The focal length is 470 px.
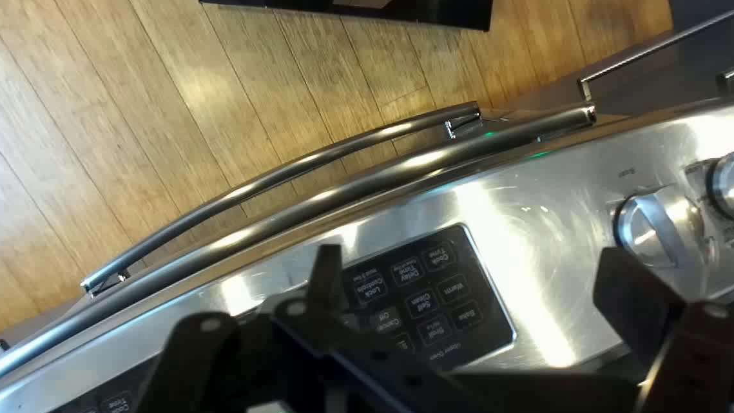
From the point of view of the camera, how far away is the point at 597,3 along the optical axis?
1191 mm

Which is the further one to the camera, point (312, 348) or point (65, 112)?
point (65, 112)

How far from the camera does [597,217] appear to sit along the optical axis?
0.305m

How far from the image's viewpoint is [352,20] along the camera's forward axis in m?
1.105

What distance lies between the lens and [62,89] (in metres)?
1.046

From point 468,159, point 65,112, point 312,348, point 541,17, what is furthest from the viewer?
point 541,17

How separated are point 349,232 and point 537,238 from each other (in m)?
0.121

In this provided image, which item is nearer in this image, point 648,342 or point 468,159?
point 648,342

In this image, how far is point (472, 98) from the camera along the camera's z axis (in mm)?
1182

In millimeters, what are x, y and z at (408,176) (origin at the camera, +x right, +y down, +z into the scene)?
(34, -24, 383)

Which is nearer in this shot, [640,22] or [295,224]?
[295,224]

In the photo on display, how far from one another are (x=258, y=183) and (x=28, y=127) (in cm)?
69.7

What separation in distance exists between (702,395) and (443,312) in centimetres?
22.5

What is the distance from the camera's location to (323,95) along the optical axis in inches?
44.46

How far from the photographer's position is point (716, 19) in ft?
3.536

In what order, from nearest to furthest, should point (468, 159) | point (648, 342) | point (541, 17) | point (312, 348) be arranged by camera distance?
1. point (312, 348)
2. point (648, 342)
3. point (468, 159)
4. point (541, 17)

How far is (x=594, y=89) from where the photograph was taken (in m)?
1.030

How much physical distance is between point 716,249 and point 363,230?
0.756ft

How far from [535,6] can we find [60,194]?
1209 mm

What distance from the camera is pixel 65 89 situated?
1047mm

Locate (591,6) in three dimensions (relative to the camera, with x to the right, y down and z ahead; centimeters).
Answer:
(57.0, -50.6, 119.0)

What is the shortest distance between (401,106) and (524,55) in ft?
1.112

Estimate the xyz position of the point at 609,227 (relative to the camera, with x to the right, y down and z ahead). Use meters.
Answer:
(0.158, 0.014, 0.305)
